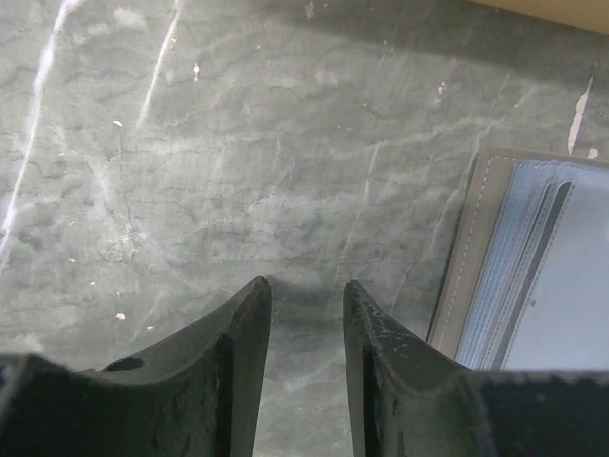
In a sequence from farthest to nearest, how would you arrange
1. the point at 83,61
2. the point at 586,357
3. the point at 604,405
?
the point at 586,357
the point at 83,61
the point at 604,405

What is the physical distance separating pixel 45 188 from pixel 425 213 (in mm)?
126

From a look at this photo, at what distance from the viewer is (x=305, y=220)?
0.15 metres

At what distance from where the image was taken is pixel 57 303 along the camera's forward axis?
6.16 inches

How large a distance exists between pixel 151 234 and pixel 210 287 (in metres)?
0.03

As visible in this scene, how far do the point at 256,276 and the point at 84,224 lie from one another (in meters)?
0.06

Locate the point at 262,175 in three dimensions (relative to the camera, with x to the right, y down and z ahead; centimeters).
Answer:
(-1.4, -1.7, 14.4)

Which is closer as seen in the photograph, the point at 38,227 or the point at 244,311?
the point at 244,311

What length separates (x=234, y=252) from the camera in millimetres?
152

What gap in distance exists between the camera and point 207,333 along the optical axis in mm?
95

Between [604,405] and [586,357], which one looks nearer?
[604,405]

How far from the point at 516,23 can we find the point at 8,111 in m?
0.16

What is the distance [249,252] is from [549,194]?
0.10m

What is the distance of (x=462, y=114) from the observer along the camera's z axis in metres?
0.14

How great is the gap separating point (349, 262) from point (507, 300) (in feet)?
0.20

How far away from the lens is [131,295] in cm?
15.6

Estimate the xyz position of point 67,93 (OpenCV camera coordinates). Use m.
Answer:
(-0.072, -0.041, 0.135)

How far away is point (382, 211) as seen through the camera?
0.488 feet

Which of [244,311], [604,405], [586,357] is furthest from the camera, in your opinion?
[586,357]

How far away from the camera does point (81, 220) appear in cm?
14.7

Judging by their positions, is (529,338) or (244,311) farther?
(529,338)

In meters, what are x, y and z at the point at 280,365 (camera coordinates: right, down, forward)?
(-0.009, 0.053, 0.167)

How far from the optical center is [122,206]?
146mm
